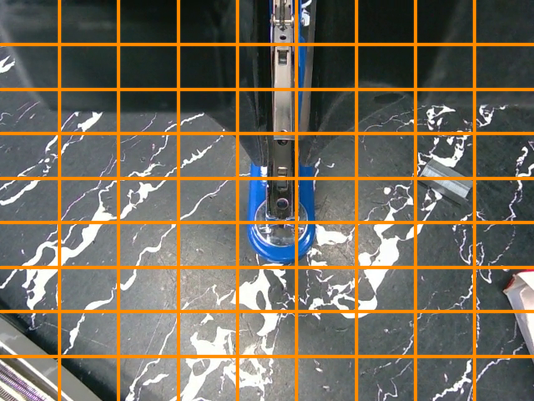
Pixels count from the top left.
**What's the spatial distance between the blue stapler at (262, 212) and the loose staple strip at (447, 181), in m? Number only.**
0.110

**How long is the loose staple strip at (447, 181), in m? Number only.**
0.028

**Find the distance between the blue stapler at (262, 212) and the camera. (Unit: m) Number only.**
0.181

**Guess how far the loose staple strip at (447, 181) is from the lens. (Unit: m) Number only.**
0.190

